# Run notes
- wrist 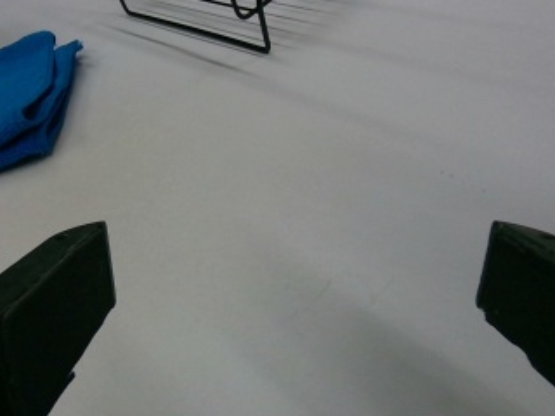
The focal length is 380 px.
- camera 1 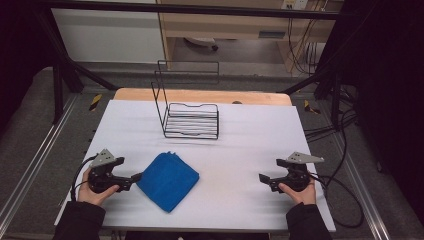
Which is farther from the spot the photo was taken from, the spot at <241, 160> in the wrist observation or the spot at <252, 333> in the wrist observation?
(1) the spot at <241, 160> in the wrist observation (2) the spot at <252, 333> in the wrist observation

1

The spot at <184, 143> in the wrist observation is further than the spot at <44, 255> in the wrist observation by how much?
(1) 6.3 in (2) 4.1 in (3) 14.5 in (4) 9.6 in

1

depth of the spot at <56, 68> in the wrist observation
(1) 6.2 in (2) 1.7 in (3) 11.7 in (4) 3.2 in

3

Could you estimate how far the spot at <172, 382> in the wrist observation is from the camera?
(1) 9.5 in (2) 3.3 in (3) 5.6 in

3

